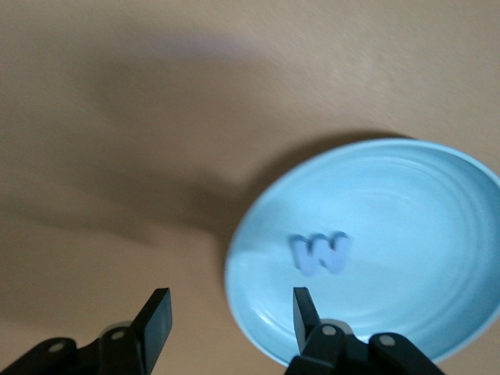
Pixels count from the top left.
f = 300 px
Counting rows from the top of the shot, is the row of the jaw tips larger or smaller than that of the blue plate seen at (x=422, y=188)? Larger
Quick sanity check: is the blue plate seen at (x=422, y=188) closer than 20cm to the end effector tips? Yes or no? Yes
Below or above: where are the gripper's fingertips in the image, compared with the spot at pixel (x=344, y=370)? Above
